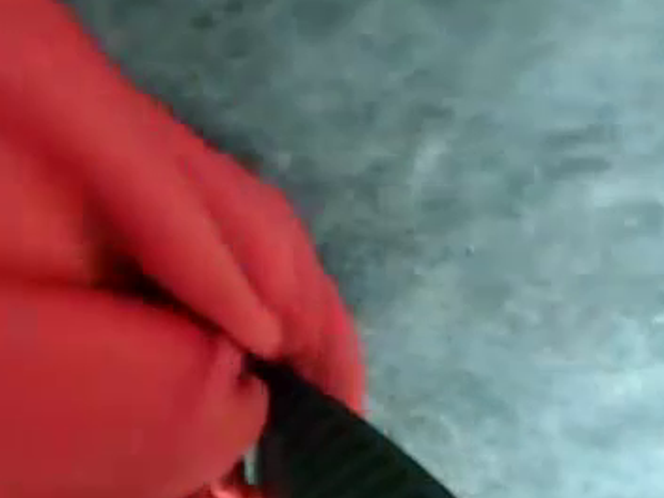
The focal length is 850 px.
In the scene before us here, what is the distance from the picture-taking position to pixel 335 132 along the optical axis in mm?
99

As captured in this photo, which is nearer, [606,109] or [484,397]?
[606,109]

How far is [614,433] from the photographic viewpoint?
15.0cm

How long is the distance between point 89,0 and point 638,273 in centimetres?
8.0

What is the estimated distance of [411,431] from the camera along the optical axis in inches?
5.72

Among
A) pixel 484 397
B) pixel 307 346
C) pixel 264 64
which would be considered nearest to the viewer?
pixel 264 64

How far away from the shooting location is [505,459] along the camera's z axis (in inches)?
6.04

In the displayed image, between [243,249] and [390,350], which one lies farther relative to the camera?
[390,350]

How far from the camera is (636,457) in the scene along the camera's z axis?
156 mm

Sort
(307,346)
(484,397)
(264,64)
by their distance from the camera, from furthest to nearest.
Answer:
(484,397), (307,346), (264,64)

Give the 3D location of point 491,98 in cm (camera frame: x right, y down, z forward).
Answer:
(1.8, -1.7, 9.7)

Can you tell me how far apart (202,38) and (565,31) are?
3.8 centimetres

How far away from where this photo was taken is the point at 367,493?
10.0cm

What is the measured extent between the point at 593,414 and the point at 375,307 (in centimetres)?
4.8

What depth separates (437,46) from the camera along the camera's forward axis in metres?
0.092

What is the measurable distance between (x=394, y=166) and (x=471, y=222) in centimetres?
1.4

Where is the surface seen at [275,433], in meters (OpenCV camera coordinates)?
(-0.007, 0.024, 0.112)

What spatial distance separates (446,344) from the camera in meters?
0.128

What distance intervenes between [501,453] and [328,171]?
0.074 meters

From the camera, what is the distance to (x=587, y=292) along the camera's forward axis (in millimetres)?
122

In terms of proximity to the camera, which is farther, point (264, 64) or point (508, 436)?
point (508, 436)

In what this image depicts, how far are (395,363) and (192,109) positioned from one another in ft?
0.182

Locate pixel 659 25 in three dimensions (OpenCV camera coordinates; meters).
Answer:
(0.034, -0.023, 0.092)
